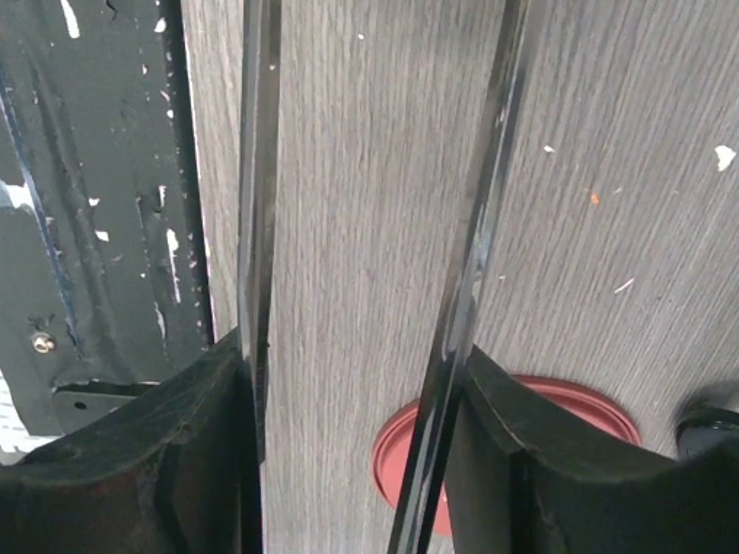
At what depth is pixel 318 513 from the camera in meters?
0.395

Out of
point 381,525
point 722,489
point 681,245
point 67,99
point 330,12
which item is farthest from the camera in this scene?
point 381,525

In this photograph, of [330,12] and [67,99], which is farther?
[67,99]

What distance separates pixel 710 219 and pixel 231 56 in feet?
0.618

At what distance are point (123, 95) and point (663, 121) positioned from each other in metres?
0.189

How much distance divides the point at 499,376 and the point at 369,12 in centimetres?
13.7

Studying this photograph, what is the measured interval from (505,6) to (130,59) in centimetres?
12.5

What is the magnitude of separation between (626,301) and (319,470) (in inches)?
7.67

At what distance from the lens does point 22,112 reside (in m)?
0.222

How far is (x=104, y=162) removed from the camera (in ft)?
0.772

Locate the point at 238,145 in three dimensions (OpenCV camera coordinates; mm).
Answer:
(-48, -48, 229)

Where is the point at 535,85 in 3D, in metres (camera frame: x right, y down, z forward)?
(0.056, -0.065, 0.211)

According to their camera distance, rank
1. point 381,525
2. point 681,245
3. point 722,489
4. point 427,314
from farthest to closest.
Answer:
point 381,525 > point 427,314 > point 681,245 > point 722,489

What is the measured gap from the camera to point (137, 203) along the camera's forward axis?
0.247 m

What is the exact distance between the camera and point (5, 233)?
0.256 m

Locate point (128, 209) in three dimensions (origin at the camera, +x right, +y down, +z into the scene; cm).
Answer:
(-9.6, -2.7, 24.9)

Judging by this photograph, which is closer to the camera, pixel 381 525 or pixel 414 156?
pixel 414 156

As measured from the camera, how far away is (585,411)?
1.010 ft

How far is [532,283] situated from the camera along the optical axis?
268 millimetres

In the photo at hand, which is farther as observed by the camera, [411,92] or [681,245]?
[681,245]

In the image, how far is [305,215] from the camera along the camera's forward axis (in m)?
0.249

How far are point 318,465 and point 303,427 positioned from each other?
36 mm

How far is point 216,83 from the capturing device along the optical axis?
8.45 inches
